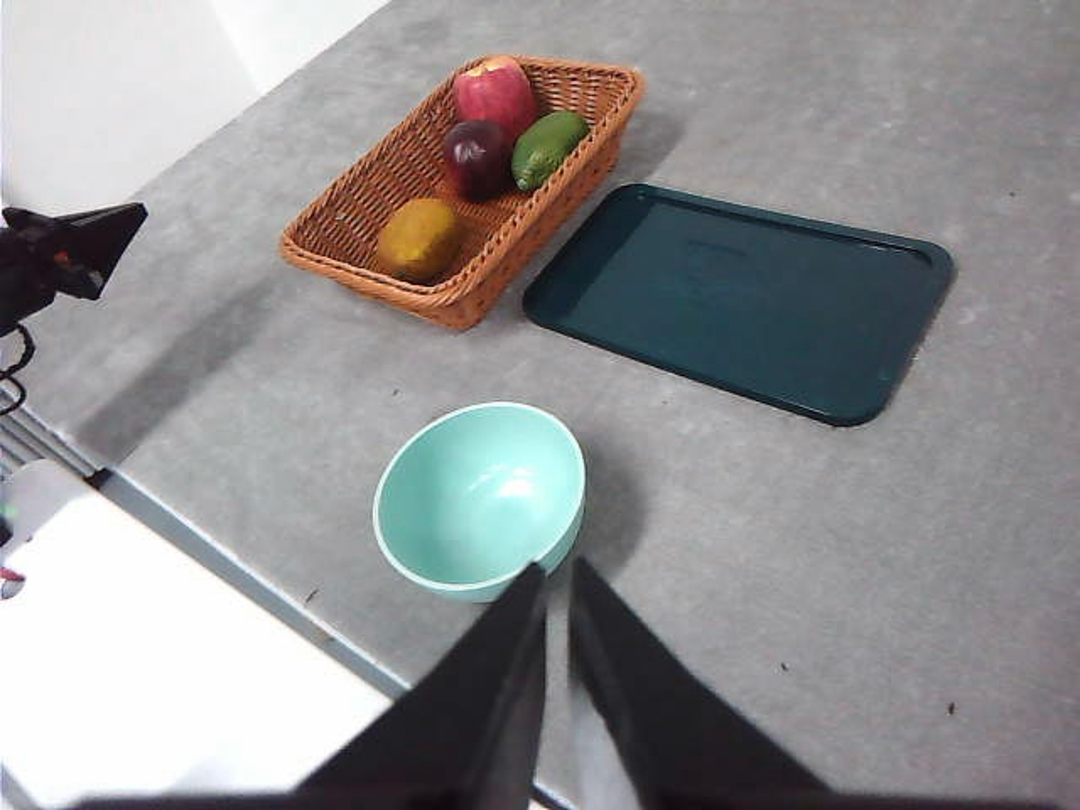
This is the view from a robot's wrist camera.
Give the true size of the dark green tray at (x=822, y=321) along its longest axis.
26.7 centimetres
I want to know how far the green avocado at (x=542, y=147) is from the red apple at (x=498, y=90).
8.6 centimetres
